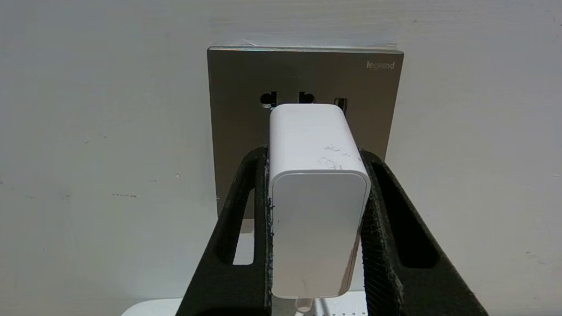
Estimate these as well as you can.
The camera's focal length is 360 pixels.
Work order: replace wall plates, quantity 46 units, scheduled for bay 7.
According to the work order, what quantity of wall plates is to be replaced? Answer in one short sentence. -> The quantity to be replaced is 46 units.
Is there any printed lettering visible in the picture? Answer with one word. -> Yes
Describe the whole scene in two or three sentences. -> A black gripper holds a white, rounded rectangular object in front of a grey metallic socket plate. The plate is mounted on a pale wall with a few small marks. Part of something white is visible at the bottom of the view.
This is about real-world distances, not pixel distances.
Please determine how far apart the spot at <106, 218> and the spot at <537, 101> are. -> 24.5 centimetres
What distance is there between the grey wall socket @ <304, 74> and the spot at <276, 44>? -> 1.9 centimetres
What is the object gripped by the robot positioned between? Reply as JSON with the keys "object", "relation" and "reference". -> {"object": "white block-shaped item", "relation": "between", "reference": "black gripper fingers"}
Quick one: the grey wall socket @ <304, 74> nearer the lens than the spot at <106, 218>? -> yes
